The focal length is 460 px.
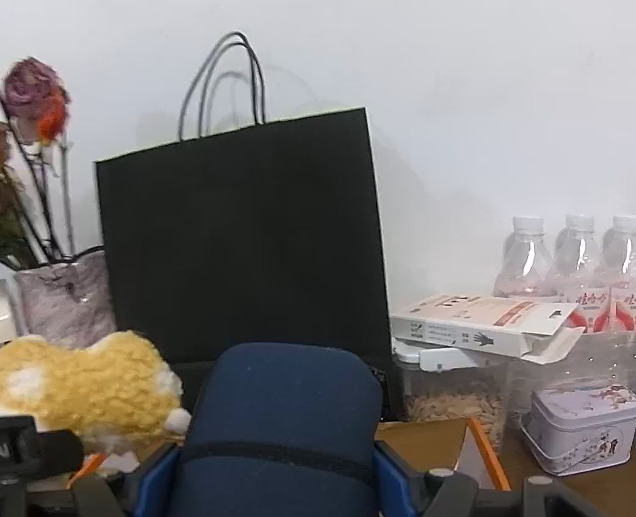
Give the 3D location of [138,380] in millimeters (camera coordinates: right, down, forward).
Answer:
(-80, 53, 186)

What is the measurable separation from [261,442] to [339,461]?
22 mm

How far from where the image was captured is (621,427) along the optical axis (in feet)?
1.10

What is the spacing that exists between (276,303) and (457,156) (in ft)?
0.79

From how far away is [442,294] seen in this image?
47.6 cm

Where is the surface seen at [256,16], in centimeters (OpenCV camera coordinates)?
(-5.9, -26.7, 44.5)

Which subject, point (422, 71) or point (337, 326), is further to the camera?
point (422, 71)

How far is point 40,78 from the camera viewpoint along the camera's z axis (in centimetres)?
29.7

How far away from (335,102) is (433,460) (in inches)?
13.99

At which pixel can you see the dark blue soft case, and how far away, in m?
(280,453), 0.111 m

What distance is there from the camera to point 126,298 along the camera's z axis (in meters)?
0.39

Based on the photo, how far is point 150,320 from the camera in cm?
39.3

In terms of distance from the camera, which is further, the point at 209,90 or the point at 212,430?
the point at 209,90

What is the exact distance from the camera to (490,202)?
454 millimetres

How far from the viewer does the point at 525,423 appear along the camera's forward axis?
0.41m

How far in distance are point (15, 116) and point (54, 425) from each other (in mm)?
271

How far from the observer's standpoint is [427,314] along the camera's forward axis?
39.5 cm

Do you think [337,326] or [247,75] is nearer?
[337,326]
